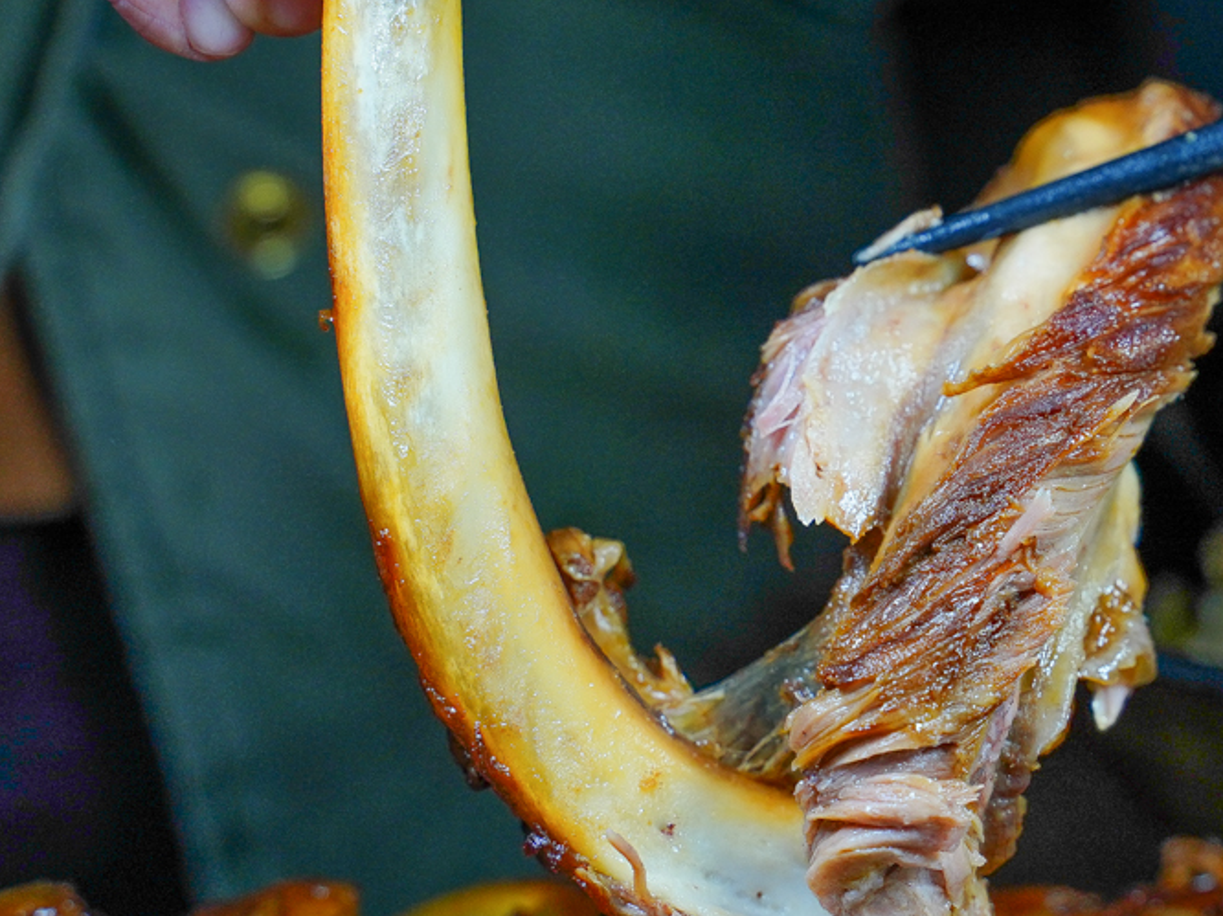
Operator: width of the jacket button at 267,223? Tell me briefly.
Robot: Maybe 0.019 meters.
Operator: I'd like the distance from the camera to the jacket button at 267,223. Tell me briefly.
Robot: Somewhere near 0.290 meters.
